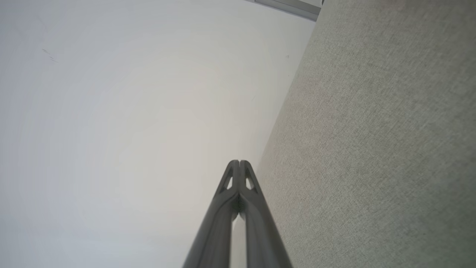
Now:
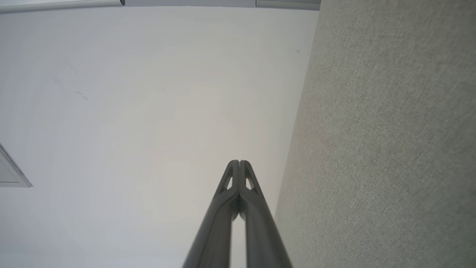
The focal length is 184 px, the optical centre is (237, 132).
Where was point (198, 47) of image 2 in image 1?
[189, 32]
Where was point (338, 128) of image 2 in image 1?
[314, 141]
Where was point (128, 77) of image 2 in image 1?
[108, 48]
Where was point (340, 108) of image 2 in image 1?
[320, 122]
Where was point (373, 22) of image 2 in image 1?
[365, 49]
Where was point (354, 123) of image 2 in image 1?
[331, 139]
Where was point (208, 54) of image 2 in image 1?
[199, 41]
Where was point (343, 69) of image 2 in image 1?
[329, 85]
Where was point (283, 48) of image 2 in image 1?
[275, 50]
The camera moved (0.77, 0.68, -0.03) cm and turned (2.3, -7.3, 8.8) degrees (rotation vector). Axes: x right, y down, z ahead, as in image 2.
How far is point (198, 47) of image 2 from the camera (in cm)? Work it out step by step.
In image 1: (189, 32)
Lens distortion: small
With the camera's turn undone = (189, 32) rotated by (-2.3, 7.3, -8.8) degrees = (201, 50)
Disparity in x = 201 - 198 = 3 px, too small to triangulate
Estimated depth ≈ 48.4 cm
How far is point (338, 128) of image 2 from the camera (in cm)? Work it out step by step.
In image 1: (314, 141)
Lens distortion: small
With the camera's turn undone = (314, 141) rotated by (-2.3, 7.3, -8.8) degrees = (344, 135)
Disparity in y = 135 - 128 = 7 px, too small to triangulate
Estimated depth ≈ 21.5 cm
